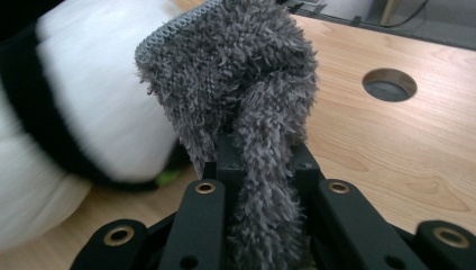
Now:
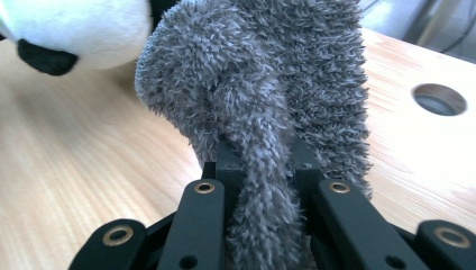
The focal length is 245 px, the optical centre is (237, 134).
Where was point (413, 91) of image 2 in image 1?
[363, 80]
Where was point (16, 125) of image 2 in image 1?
out of view
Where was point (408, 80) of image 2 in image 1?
[357, 68]
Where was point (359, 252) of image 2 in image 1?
on the gripper
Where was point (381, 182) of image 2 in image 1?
hidden
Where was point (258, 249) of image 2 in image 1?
moved
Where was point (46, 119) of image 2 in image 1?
out of view
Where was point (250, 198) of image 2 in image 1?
moved
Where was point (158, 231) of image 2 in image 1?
on the gripper
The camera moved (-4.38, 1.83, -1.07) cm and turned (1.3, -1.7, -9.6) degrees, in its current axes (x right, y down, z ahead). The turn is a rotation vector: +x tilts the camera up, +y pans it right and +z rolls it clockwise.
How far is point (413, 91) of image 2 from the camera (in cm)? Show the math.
In image 1: (363, 80)
Lens distortion: small
With the camera's turn undone = (363, 80) rotated by (-1.3, 1.7, 9.6) degrees = (379, 108)
Shift in x = 379 - 413 = -34 px
Pixels from centre = 379 - 237 = 142 px
Depth = (focal length * move right - pixels from centre * move ahead) / shift = (245 * (-4.38) - 142 * (-1.07)) / (-34) = (-1073.1 - (-151.94)) / (-34) = -921.16 / (-34) = 27.1 cm
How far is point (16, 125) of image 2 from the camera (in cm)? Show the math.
In image 1: out of view, so can't triangulate
Depth ≈ 27.2 cm
